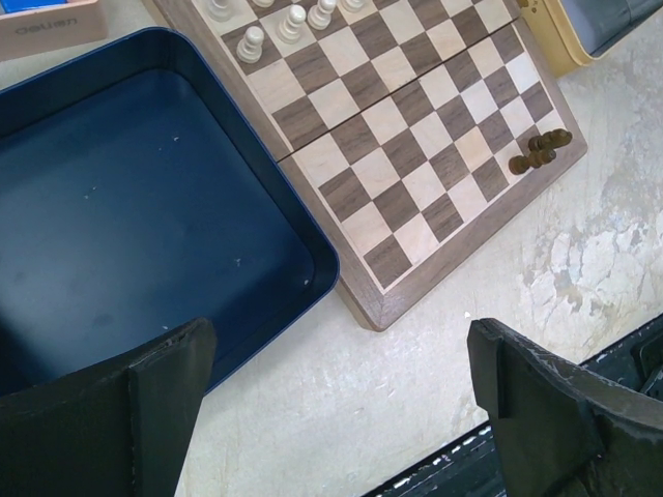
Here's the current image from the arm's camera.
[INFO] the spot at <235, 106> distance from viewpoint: 27.1 cm
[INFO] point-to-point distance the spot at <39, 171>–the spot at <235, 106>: 12.5 cm
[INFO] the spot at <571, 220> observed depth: 43.6 cm
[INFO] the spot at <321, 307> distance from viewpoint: 33.9 cm
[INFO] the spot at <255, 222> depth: 32.4 cm
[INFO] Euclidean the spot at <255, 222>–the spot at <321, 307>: 8.0 cm
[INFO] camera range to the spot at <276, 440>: 32.1 cm
